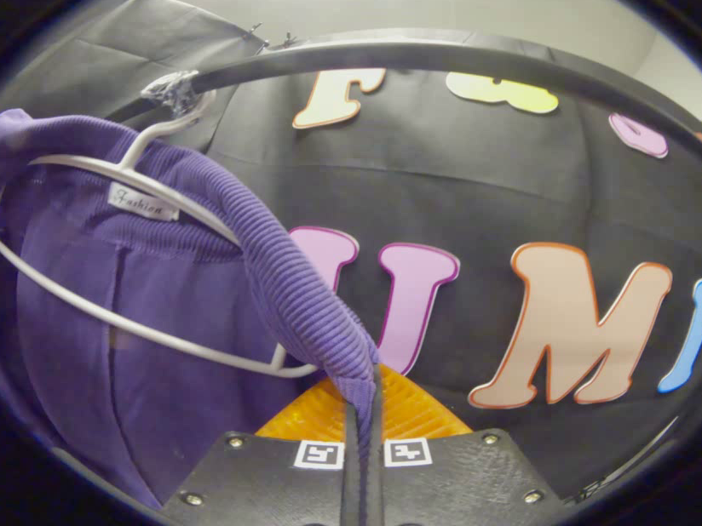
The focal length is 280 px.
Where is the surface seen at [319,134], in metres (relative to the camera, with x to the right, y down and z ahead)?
(-0.068, -0.299, 0.499)

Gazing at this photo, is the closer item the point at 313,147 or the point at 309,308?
the point at 309,308

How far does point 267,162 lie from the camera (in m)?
0.534

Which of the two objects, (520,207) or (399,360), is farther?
(399,360)

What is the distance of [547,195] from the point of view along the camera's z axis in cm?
32.7

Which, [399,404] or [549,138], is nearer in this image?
[399,404]

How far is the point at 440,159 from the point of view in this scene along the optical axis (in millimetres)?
401

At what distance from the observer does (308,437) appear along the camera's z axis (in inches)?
2.98

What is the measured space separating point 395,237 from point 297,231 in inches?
7.00

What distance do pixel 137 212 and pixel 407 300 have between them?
365mm

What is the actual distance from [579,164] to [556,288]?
9.73 inches

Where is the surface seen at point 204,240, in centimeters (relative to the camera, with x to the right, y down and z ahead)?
(-9.1, -1.5, 15.1)

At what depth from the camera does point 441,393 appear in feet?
1.233

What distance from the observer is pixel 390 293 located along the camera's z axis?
0.414 metres

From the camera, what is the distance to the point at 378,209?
0.430 metres

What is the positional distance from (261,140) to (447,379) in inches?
26.15

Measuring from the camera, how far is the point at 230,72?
10.9cm

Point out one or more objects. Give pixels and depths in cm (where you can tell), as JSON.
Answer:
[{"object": "hanger", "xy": [123, 174]}, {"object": "rail", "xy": [463, 55], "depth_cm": 7.6}, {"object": "sweater", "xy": [156, 366]}]
